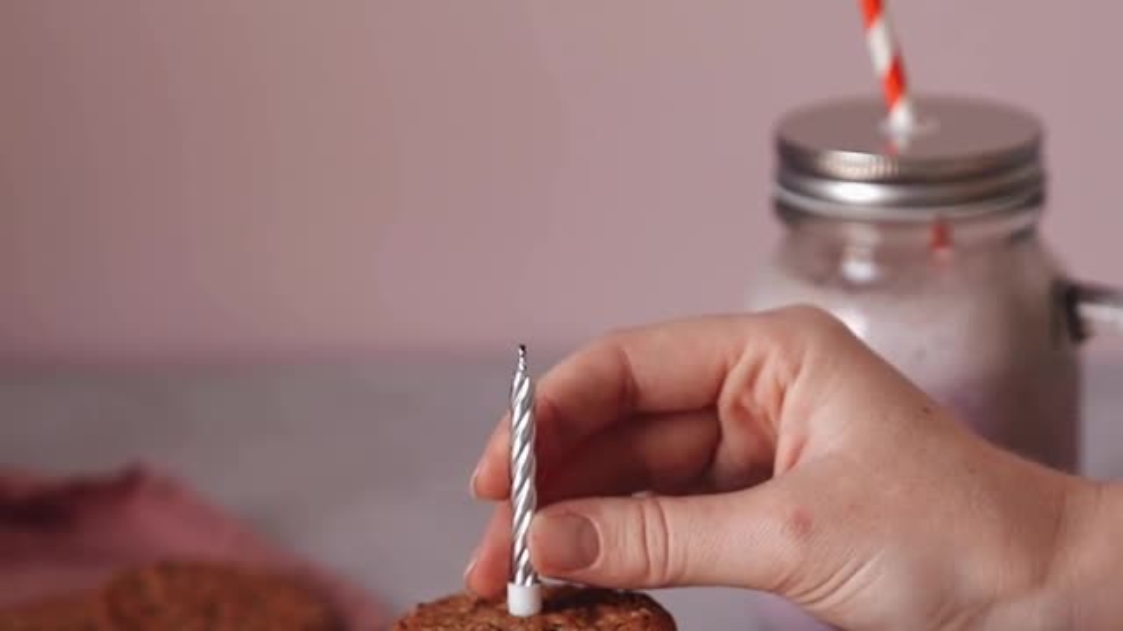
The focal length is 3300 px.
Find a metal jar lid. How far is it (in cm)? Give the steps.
Pixel: (913, 165)
Opposite edges: (779, 162), (1039, 158)
Span in the image = √((1039 - 779)² + (162 - 158)²) = 260 px
Real span ≈ 7.1 cm
Depth = focal length · real span / span in the image = 3300 · 7.1 / 260 = 90.1 cm
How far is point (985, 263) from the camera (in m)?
0.903
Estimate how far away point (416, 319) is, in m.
1.185
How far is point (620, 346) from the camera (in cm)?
82.4
